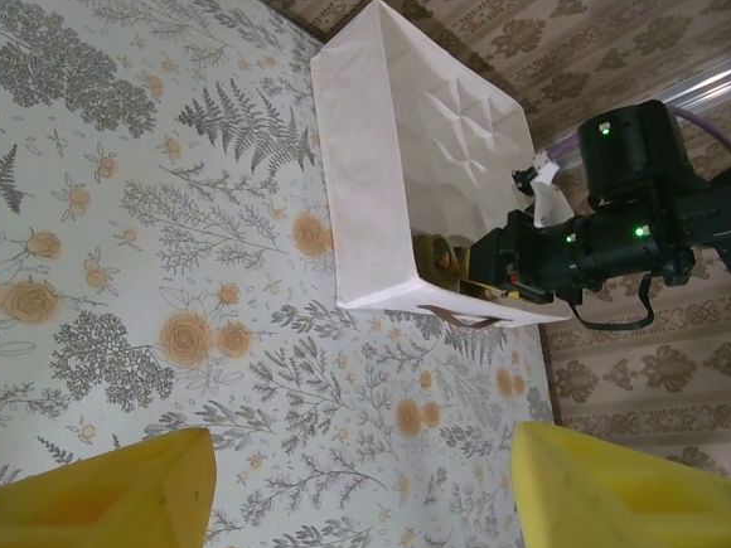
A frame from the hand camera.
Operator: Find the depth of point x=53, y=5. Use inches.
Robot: 14.5 inches.
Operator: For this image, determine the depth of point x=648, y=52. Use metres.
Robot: 0.695 metres.
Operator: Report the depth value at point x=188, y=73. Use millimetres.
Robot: 445 millimetres.
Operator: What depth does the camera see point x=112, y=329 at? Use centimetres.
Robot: 33.6 centimetres.
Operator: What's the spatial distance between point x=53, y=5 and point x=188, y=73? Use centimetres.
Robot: 11.1 centimetres.
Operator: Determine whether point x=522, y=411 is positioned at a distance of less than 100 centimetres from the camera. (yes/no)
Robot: Yes.
